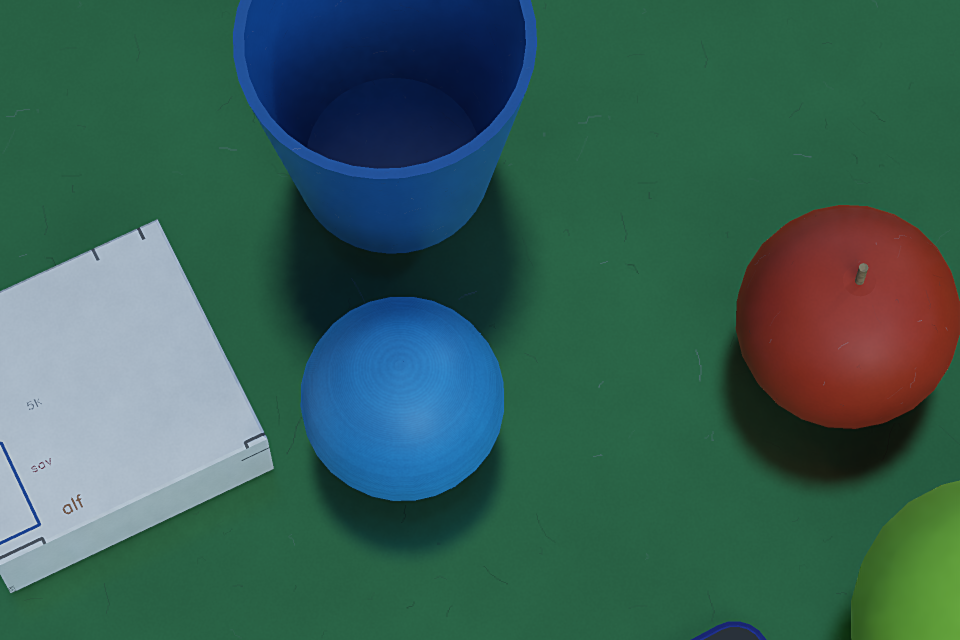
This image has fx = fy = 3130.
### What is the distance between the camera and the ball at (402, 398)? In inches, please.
It's about 33.2in away.

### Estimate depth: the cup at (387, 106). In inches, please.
Approximately 36.5in.

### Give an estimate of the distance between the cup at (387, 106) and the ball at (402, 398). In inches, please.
roughly 4.7in

